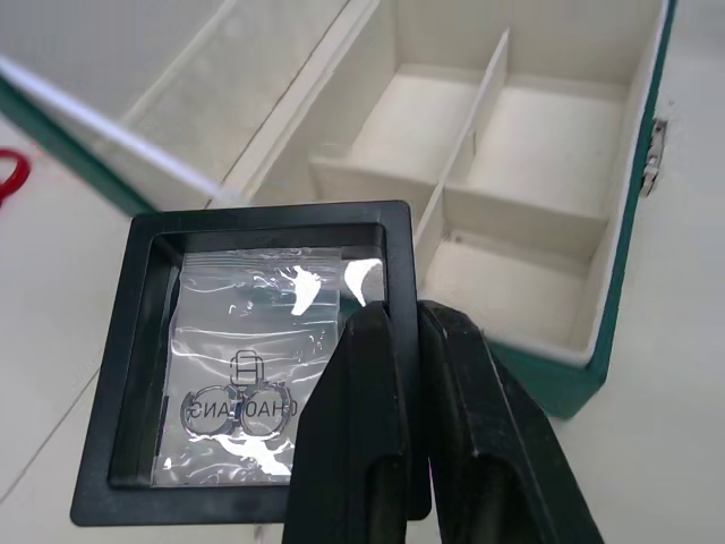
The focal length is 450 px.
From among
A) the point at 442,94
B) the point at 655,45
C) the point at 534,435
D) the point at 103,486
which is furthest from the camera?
the point at 442,94

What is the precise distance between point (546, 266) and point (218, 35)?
0.670ft

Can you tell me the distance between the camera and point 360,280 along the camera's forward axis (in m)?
0.11

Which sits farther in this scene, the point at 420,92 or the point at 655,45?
the point at 420,92

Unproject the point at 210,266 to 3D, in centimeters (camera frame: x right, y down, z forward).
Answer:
(-3.9, 0.0, 11.3)

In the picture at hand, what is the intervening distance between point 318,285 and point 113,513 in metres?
0.06

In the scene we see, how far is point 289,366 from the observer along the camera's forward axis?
10.1cm

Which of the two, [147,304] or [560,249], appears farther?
[560,249]

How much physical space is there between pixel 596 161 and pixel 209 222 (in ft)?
0.76

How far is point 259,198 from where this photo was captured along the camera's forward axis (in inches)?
8.87

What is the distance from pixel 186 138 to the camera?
0.711ft

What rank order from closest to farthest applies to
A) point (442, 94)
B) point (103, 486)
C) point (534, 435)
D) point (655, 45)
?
1. point (534, 435)
2. point (103, 486)
3. point (655, 45)
4. point (442, 94)

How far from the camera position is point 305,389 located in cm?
9.9

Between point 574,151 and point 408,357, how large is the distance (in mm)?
225

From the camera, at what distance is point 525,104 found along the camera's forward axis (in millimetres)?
287

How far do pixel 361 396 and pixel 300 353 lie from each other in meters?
0.04

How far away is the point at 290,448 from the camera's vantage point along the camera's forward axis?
9.3 centimetres

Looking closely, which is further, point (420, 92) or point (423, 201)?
point (420, 92)

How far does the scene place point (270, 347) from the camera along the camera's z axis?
0.10m

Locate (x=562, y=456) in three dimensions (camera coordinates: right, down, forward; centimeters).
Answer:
(2.7, 2.5, 6.0)

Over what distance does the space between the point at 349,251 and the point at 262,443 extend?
4.8 centimetres

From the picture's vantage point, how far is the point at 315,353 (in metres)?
0.10

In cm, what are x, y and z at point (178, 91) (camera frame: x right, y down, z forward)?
(-8.8, -8.4, 21.2)
